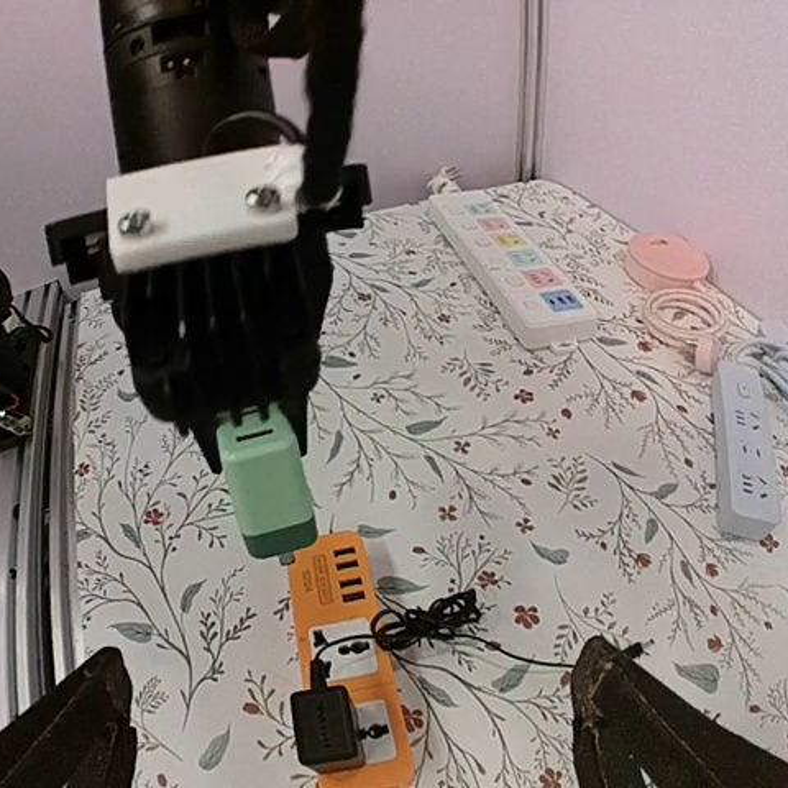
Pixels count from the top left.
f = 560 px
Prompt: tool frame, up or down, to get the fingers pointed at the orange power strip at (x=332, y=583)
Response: The gripper should go down.

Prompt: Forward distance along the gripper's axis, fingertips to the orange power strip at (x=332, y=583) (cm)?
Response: Something like 17.7 cm.

